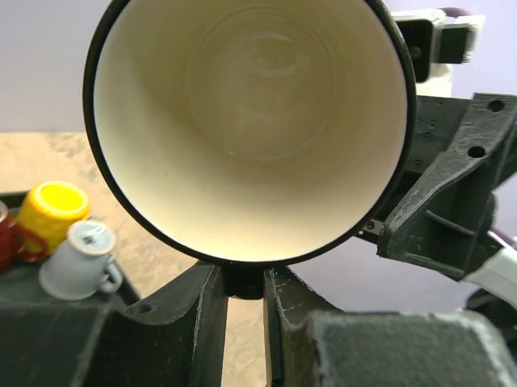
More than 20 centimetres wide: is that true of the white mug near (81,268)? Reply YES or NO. NO
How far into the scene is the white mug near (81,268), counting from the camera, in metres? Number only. 0.437
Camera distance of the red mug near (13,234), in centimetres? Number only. 41.6
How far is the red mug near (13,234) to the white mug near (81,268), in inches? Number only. 3.8
